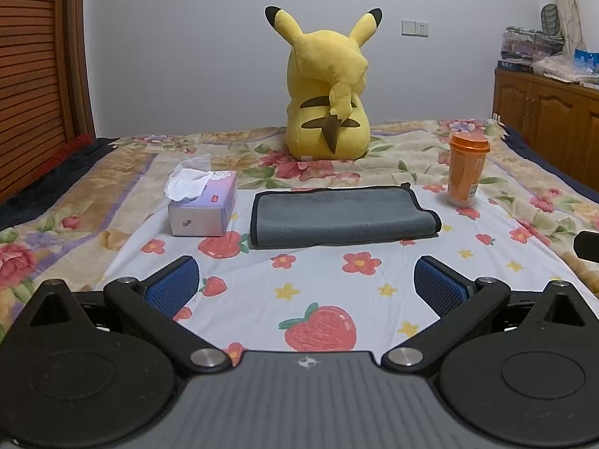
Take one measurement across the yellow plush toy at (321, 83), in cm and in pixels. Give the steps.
Physical size ≈ 33.5 cm
Edge pixels: (320, 159), (323, 30)
Size in pixels = √((323 − 320)² + (159 − 30)²) = 129 px
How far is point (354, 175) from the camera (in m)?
0.762
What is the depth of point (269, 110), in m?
1.794
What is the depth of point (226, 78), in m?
1.702
